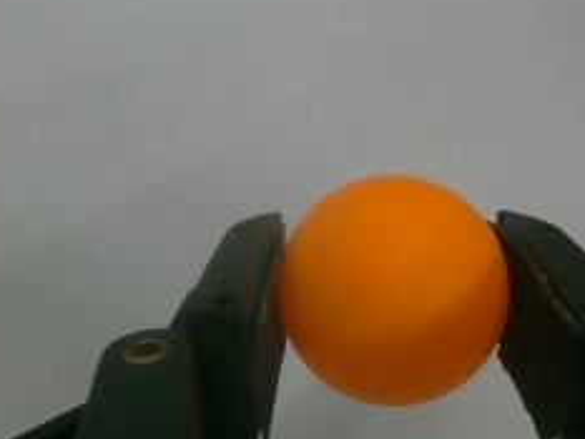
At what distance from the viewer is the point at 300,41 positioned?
26.1cm

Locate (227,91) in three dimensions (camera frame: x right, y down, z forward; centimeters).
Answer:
(-2.7, -5.4, 23.5)

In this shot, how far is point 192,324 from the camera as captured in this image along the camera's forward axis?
72mm

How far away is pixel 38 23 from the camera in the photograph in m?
0.228

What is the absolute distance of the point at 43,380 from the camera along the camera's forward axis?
0.534 ft

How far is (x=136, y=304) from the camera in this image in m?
0.180

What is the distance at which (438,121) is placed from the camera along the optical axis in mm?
256

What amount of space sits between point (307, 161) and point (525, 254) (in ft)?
0.502

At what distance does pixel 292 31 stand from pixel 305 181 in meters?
0.087

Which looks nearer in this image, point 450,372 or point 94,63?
point 450,372

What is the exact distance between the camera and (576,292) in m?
0.067

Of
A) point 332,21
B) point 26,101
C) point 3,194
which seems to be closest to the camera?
point 3,194

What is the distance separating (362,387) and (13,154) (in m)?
0.167

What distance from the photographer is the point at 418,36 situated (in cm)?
28.5

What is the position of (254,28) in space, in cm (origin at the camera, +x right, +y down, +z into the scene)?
(-1.7, -8.9, 25.8)

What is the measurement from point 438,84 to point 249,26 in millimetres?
96

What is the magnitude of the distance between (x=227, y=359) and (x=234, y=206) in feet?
0.449

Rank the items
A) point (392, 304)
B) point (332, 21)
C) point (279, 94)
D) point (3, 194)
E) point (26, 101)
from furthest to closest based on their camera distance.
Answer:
point (332, 21) → point (279, 94) → point (26, 101) → point (3, 194) → point (392, 304)

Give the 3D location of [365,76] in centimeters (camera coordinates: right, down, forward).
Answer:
(3.5, -6.8, 26.0)

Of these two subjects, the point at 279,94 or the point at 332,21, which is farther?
the point at 332,21

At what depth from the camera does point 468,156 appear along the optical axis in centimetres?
24.9

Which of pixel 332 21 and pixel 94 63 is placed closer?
pixel 94 63

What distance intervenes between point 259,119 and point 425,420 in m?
0.134
